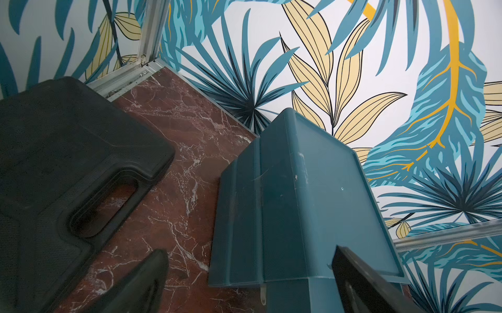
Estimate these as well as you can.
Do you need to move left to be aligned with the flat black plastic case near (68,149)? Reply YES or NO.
YES
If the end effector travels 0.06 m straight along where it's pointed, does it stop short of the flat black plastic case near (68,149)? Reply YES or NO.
YES
